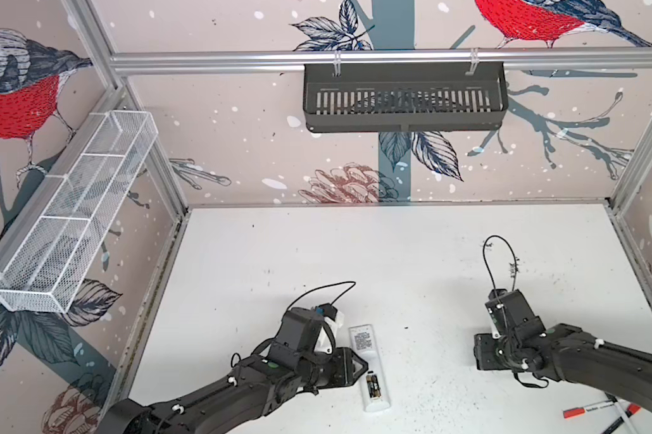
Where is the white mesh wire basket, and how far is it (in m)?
(40, 275), 0.719 m
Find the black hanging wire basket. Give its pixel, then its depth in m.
(411, 96), 1.093 m
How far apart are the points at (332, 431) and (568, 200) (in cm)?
87.9
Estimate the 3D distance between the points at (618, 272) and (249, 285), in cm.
88.1
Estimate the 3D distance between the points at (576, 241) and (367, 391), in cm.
66.0
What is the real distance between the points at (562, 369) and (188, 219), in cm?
101.0
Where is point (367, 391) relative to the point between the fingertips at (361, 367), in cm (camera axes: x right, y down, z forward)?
1.2, 4.7, 0.3
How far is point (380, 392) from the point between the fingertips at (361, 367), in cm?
6.2
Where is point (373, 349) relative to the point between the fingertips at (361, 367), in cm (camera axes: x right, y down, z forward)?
2.4, -1.7, 7.4
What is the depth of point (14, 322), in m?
0.73
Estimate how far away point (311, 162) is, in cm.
120.8
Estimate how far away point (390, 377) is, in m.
0.93
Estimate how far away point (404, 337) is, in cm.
99.3
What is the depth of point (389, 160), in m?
1.21
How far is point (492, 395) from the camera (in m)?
0.90
